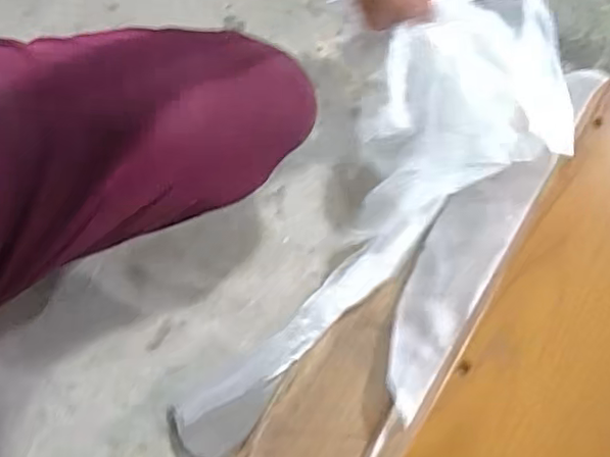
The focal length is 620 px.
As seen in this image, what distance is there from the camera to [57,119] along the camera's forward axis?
447 millimetres

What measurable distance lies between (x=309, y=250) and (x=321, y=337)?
170 millimetres

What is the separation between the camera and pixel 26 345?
0.704 meters

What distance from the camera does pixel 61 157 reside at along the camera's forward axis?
0.455 m

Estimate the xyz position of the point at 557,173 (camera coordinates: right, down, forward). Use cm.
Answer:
(23.8, -5.5, 60.3)

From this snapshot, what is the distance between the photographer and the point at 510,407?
531mm

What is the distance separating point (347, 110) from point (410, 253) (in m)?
0.281

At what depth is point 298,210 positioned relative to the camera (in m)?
0.797

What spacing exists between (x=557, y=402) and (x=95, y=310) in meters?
0.490

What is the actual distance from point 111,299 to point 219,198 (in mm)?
293

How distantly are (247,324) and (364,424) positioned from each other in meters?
0.189

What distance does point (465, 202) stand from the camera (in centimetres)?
64.2

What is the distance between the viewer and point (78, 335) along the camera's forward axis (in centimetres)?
72.0

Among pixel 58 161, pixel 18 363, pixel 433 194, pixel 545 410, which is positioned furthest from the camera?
pixel 18 363

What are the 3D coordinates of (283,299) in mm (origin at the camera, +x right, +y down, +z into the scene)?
(-28, 83, 766)

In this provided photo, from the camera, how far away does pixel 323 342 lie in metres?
0.635

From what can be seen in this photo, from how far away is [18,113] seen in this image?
441 millimetres

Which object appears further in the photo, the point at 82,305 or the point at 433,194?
the point at 82,305

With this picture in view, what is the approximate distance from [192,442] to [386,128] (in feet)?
1.242

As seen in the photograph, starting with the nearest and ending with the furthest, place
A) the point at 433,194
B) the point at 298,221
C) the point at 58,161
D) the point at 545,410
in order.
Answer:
the point at 58,161 → the point at 545,410 → the point at 433,194 → the point at 298,221

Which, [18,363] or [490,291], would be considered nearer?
[490,291]

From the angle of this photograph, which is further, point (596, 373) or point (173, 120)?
point (596, 373)

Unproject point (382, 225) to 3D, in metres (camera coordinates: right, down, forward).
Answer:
(0.075, -0.005, 0.625)
